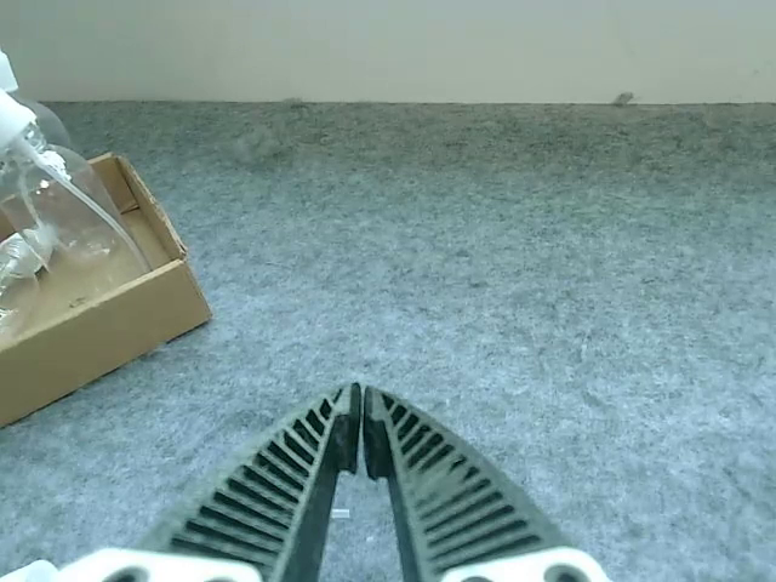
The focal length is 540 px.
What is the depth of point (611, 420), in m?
0.22
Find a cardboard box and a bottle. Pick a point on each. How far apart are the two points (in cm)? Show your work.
Cardboard box: pixel (74, 344), depth ≈ 24.9 cm
Bottle: pixel (61, 209), depth ≈ 24.9 cm
Gap in the image plane ≈ 6.2 cm
Depth gap = 24.9 - 24.9 = 0.0 cm
Total distance = sqrt(gap in the image plane^2 + depth gap^2) = sqrt(6.2^2 + 0.0^2) = 6.2 cm
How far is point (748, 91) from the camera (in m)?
0.38
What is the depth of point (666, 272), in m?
0.28
